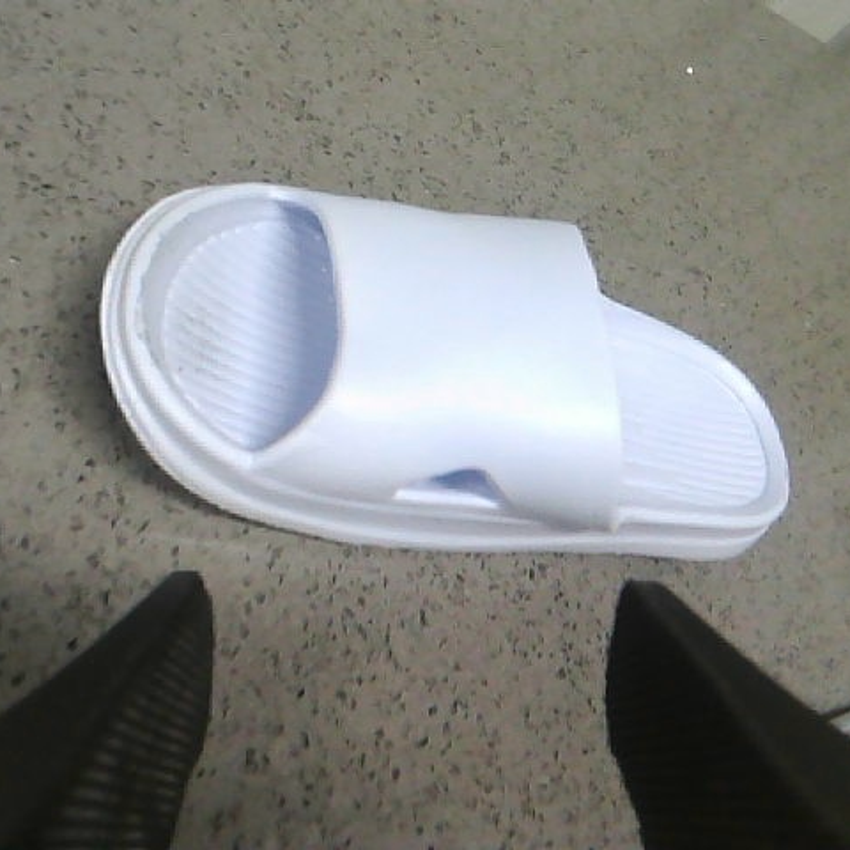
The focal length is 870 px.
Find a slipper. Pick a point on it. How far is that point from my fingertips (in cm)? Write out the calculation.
Where the fingertips would meet: pixel (417, 638), depth ≈ 11.6 cm
Slipper: pixel (355, 370), depth ≈ 20.2 cm
Ahead = object depth − fingertip depth = 20.2 − 11.6 = 8.6 cm
Right of the fingertips ≈ -1.5 cm
Down from the fingertips ≈ -3.7 cm
Distance = √(ahead² + right² + down²) = √(8.6² + (-1.5)² + (-3.7)²) = 9.5 cm
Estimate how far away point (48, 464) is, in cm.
19.8
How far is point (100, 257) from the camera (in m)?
0.227
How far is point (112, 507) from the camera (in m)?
0.202
